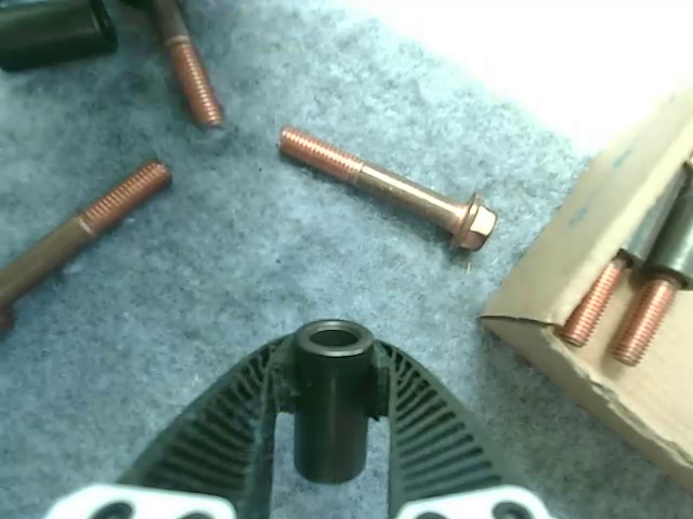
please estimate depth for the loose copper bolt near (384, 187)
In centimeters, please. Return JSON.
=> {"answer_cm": 15.7}
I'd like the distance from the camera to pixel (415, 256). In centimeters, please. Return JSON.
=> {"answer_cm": 16.3}
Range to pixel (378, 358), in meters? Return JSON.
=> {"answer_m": 0.117}
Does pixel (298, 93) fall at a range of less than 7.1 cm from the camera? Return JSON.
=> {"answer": false}
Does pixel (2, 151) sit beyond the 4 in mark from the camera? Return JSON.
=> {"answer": true}
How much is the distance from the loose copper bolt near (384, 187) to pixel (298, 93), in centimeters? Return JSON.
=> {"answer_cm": 4.4}
